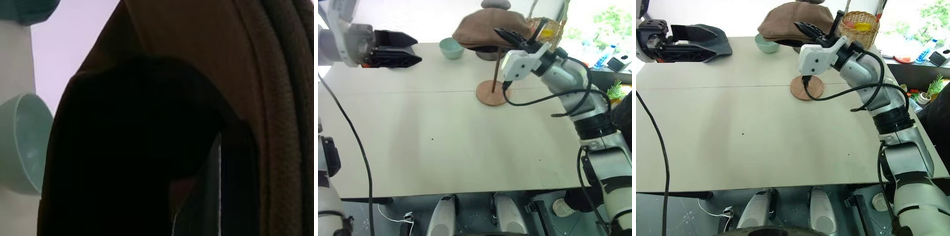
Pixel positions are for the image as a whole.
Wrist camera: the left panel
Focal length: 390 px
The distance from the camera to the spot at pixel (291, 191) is 0.056 m.
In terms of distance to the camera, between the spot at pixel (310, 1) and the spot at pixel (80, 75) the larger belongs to the spot at pixel (80, 75).
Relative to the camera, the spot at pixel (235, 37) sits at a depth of 0.067 m.
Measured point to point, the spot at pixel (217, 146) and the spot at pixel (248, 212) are 0.016 m apart.
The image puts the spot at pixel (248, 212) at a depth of 0.060 m.
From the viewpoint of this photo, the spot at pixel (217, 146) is 0.073 m away.
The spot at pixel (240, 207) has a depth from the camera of 0.061 m.
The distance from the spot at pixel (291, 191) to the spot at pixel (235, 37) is 0.029 m.
